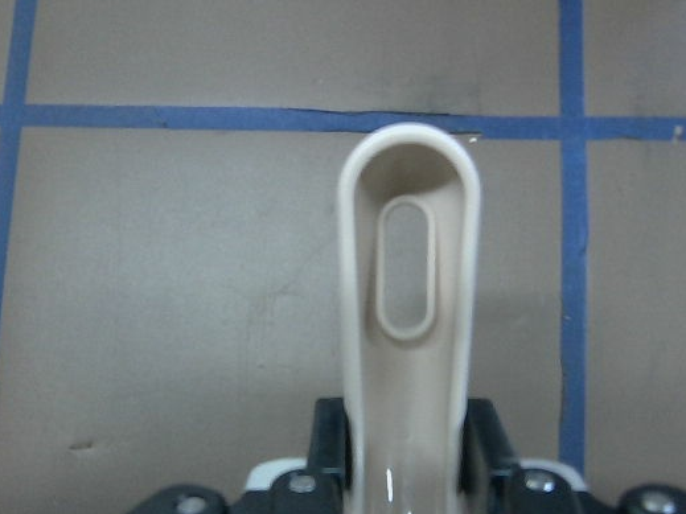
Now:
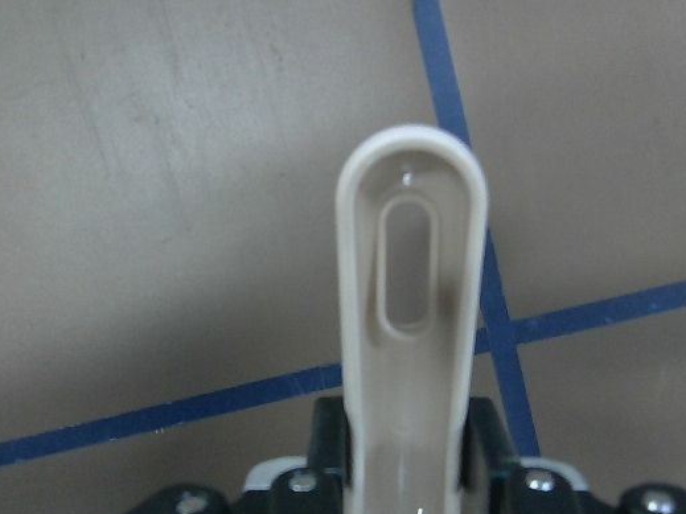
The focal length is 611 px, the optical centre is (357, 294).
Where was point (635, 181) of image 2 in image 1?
out of view
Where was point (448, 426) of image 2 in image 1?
moved
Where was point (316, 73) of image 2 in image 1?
hidden
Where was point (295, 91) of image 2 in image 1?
hidden
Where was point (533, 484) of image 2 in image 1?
on the gripper
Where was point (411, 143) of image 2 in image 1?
moved
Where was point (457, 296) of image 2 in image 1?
moved
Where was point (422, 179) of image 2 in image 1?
moved
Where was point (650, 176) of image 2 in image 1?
out of view
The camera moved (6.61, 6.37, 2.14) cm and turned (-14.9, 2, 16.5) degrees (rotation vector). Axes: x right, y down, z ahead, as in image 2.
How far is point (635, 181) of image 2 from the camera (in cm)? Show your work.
Match in image 1: out of view, so can't triangulate
Depth by eye ≈ 22.9 cm
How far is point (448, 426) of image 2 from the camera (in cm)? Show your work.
Match in image 1: it moved, so can't triangulate
Depth by eye ≈ 15.1 cm
